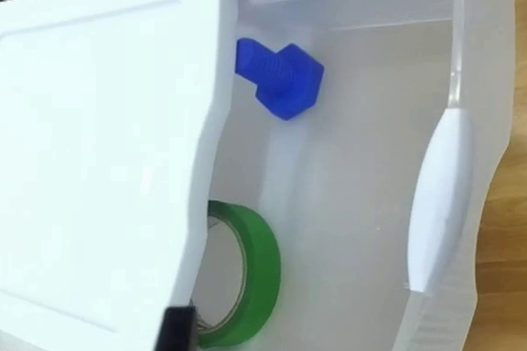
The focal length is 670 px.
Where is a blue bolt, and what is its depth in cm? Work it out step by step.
Location: (284, 79)
Opposite edges: (273, 115), (282, 48)
Apparent size = √((282 − 273)² + (115 − 48)²) = 68 px
Real size ≈ 4.4 cm
Distance = focal length × real size ÷ apparent size = 670 × 4.4 ÷ 68 = 43.4 cm
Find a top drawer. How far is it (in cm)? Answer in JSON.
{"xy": [368, 191], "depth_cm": 42.7}
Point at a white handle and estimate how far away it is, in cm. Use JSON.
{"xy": [441, 200], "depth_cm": 31.0}
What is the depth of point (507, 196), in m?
0.59
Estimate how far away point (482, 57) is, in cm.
33.7
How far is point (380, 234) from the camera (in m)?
0.42
